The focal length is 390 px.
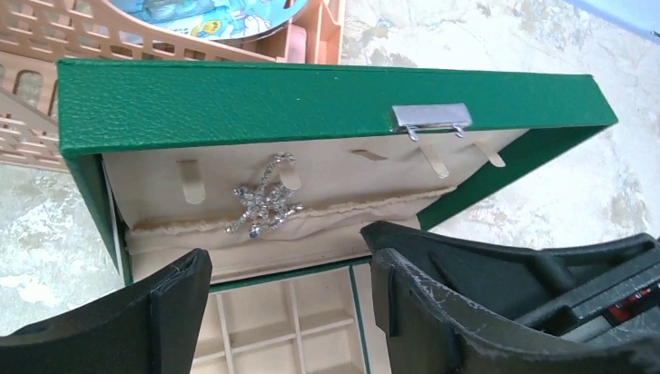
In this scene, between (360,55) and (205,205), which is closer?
(205,205)

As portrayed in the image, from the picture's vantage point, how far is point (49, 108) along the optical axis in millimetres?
280

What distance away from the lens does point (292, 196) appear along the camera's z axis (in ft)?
0.703

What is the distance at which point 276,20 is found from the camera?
255 millimetres

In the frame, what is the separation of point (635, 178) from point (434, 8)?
15.28 inches

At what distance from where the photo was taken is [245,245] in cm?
26.2

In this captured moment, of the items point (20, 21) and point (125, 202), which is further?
point (20, 21)

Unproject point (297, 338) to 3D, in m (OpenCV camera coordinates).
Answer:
(-0.024, 0.108, 0.275)

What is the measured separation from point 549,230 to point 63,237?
0.504m

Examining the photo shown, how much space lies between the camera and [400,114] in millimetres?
131

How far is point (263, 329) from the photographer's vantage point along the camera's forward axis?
276 mm

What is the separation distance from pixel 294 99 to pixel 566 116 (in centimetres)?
12.6

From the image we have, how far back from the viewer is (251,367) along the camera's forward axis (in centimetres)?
26.8

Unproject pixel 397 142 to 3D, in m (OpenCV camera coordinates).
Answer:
(0.032, -0.021, 0.188)

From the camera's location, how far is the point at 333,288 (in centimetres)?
30.5

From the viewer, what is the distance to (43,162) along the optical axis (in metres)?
0.262

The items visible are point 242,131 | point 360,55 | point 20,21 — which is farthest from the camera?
point 360,55

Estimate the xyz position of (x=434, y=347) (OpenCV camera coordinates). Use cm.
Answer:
(2.2, 3.4, 8.4)

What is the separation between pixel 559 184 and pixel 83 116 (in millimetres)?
537

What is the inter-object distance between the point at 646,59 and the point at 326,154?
0.714 m

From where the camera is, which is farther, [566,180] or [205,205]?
[566,180]

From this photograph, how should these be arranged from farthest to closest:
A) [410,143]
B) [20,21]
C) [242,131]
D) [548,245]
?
[548,245]
[20,21]
[410,143]
[242,131]

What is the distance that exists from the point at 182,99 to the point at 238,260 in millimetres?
173
